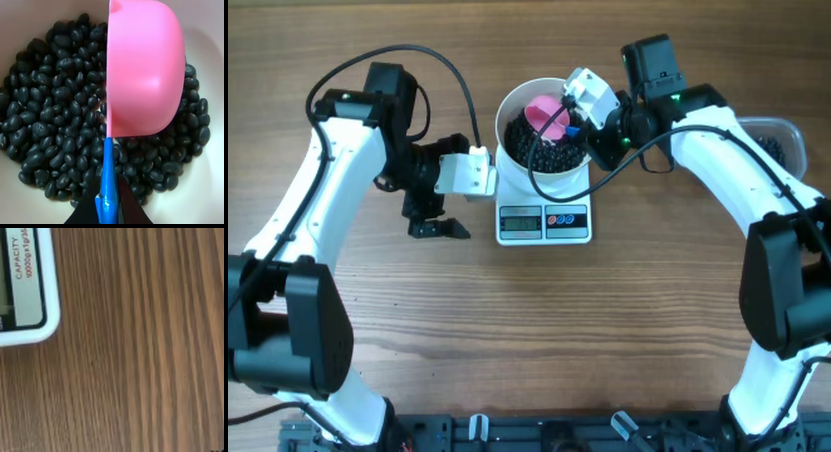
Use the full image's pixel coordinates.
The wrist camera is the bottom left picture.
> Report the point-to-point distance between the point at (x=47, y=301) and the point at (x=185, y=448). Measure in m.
0.097 meters
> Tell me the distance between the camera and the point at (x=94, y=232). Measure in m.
0.222 meters
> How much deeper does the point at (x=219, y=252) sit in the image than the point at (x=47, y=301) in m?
0.036 meters
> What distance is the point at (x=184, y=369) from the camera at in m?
0.230 meters
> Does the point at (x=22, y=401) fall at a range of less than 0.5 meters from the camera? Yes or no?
yes
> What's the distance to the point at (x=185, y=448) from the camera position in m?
0.229 meters
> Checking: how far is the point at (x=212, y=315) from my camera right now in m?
0.234 meters
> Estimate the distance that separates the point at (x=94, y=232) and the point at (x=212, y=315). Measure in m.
0.070 meters
